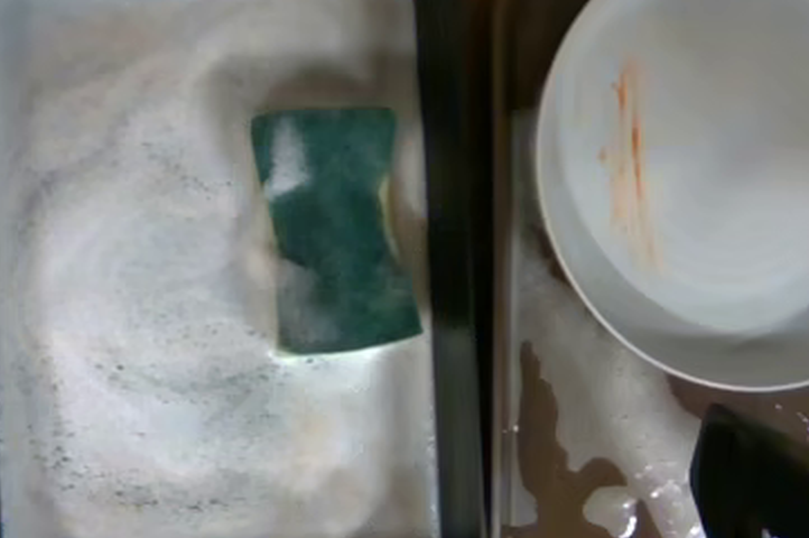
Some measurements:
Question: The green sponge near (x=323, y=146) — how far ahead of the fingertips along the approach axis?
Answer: 172 mm

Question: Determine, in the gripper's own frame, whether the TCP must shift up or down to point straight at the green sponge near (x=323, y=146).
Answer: down

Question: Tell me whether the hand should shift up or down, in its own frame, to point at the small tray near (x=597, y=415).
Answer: down

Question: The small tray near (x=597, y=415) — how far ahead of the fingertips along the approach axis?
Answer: 162 mm

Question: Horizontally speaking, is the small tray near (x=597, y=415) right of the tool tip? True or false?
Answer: true

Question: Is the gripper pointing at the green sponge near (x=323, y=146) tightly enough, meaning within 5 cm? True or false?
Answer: true

